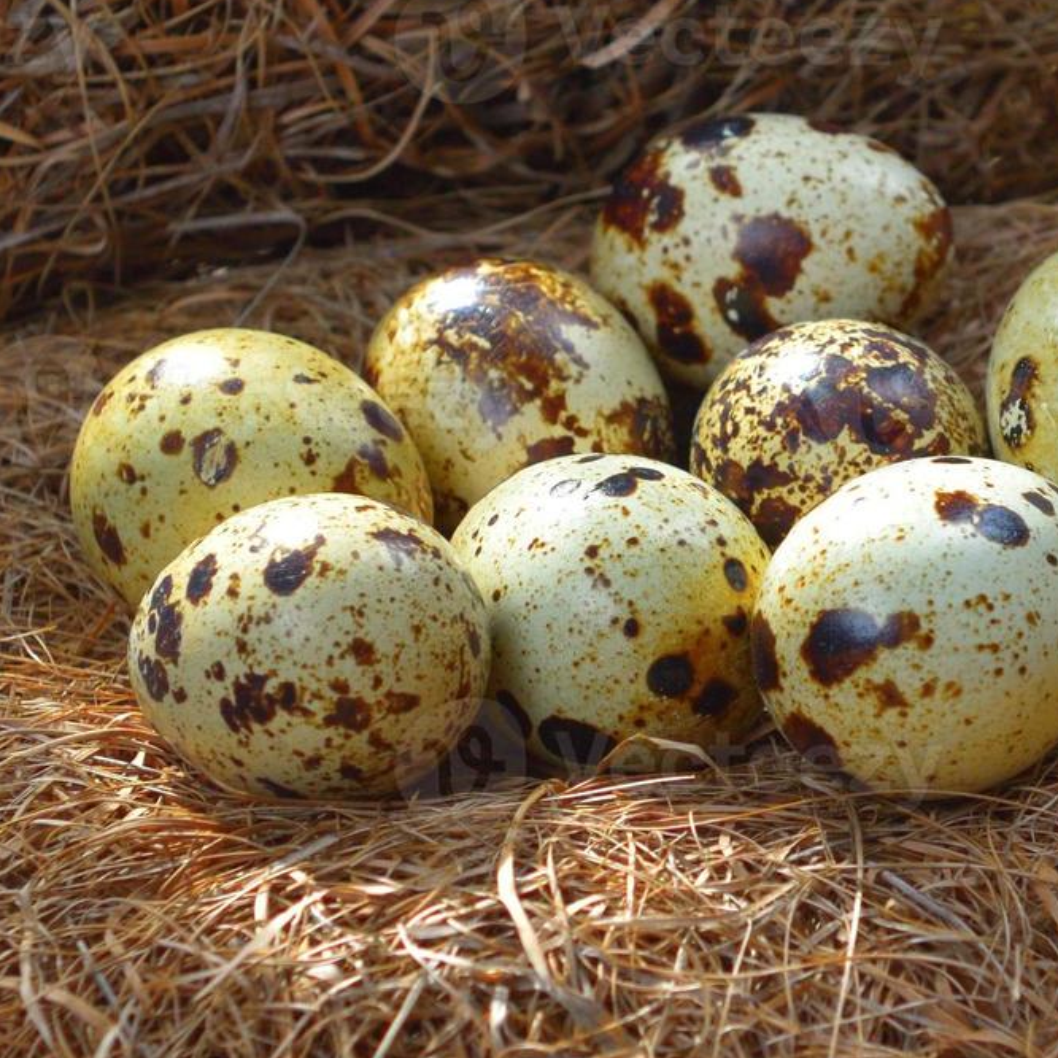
Please tell me the depth of the speckled quail egg at (763, 235) as seen from the camera. A rough figure will do.

around 300 millimeters

How wide does the egg shell at (315, 648) measure? A rough figure will do.

around 24 millimeters

If I'm looking through this camera, how far away is the cluster of quail eggs? A rough figure will do.

around 271 millimeters

longest dimension the speckled quail egg at (763, 235)
A rough figure will do.

around 33 millimeters

